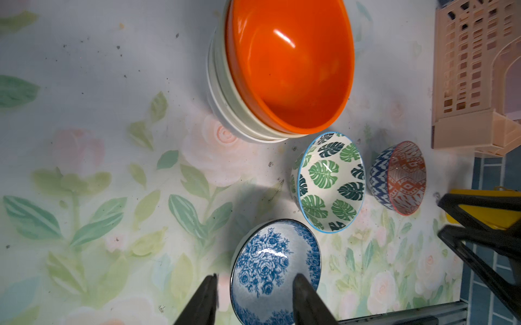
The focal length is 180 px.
[INFO] which closer to hand, the blue-white floral bowl at (275, 270) or the orange-red geometric bowl at (404, 179): The blue-white floral bowl
